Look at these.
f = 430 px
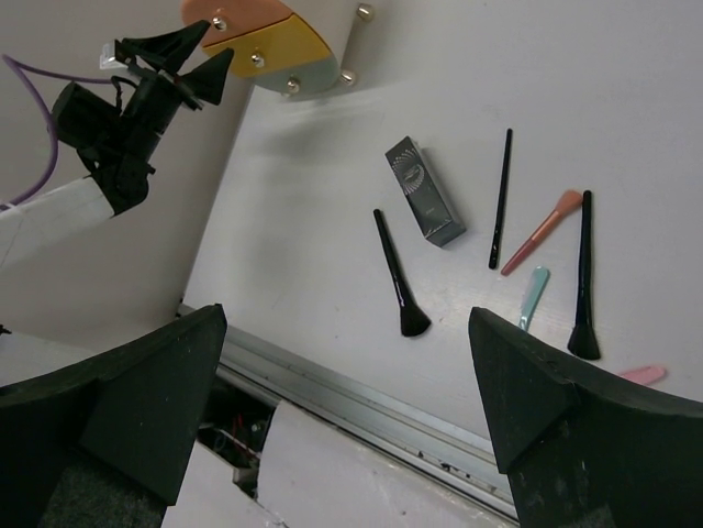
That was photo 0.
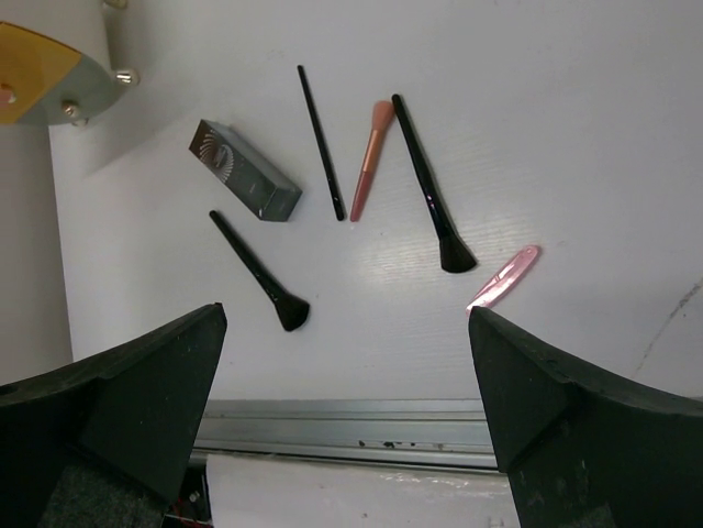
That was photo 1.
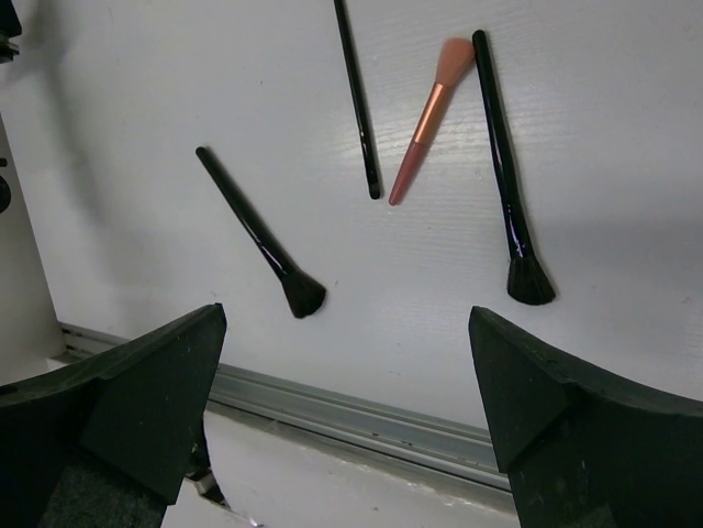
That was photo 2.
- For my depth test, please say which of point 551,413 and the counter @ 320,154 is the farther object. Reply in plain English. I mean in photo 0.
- The counter @ 320,154 is farther.
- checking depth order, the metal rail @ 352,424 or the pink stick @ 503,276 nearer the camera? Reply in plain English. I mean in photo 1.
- Closer: the pink stick
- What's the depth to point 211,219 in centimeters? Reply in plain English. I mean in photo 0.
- Estimated at 86.4cm.
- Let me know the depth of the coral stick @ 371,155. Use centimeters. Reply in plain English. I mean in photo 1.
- It's about 40.9cm away.
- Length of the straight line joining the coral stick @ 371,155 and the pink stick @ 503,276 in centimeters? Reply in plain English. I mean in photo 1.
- It's about 16.6cm.
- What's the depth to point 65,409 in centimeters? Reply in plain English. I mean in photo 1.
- I'd estimate 7.1cm.
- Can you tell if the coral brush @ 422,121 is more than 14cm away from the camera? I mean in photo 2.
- Yes.
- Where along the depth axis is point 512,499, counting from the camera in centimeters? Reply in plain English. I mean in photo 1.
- The depth is 10.7cm.
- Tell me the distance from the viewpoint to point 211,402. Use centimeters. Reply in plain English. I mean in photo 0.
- Approximately 69.2cm.
